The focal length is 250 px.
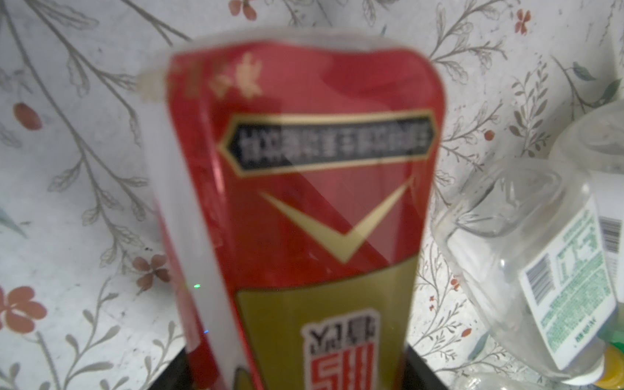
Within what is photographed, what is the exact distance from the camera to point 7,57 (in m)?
0.070

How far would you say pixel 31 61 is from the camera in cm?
7.2

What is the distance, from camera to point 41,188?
78 mm

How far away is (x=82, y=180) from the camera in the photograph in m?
0.082

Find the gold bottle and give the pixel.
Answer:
(309, 209)

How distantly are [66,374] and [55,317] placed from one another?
0.081 ft

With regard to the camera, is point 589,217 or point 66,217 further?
point 589,217

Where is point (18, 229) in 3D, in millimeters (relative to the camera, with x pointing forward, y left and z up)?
(78, 101, -11)

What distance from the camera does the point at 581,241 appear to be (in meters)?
0.130

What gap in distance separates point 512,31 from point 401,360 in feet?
0.538

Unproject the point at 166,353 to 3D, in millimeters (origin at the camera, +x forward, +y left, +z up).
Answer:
(106, 66, -67)

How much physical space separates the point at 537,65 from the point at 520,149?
0.044 meters

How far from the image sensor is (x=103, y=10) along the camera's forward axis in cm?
7.6

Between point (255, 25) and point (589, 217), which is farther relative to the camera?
point (589, 217)

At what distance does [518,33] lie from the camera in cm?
14.4

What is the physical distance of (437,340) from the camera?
0.574 feet

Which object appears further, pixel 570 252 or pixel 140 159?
pixel 570 252

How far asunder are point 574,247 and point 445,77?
0.099 metres
